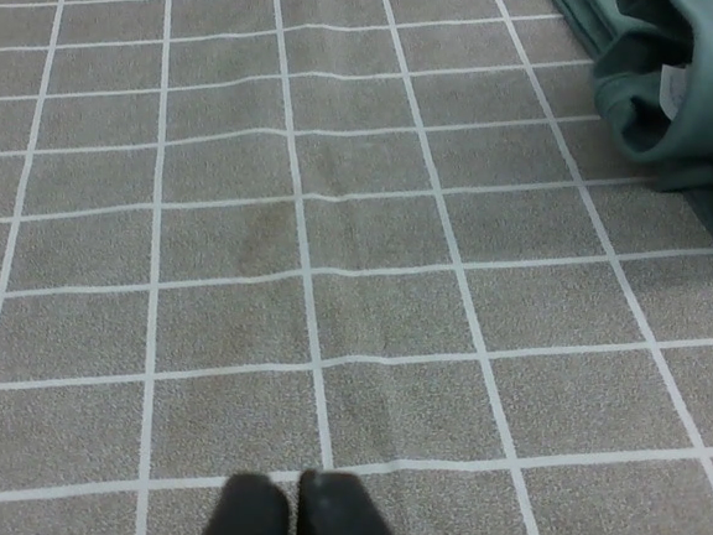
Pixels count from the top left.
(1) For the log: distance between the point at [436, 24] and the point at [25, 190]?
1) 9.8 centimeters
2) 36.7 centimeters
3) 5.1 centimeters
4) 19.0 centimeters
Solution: 4
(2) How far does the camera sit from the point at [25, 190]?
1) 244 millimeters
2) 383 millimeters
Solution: 2
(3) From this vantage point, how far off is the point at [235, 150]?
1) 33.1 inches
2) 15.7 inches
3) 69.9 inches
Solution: 2
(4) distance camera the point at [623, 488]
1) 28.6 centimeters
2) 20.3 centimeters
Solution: 1
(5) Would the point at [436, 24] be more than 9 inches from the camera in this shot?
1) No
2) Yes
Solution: 2
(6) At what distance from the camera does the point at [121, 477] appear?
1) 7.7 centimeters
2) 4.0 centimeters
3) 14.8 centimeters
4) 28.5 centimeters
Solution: 4
